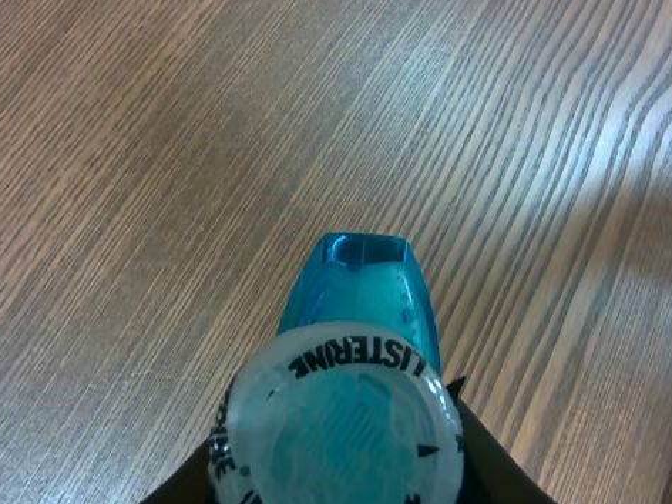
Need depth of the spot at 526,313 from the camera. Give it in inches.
around 9.9 in
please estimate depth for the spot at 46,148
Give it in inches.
around 8.5 in
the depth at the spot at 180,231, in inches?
around 8.8 in
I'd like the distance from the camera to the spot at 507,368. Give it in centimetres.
around 24.4 cm
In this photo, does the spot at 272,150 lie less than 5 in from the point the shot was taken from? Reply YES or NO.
NO
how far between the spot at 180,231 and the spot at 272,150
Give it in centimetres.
around 6.1 cm
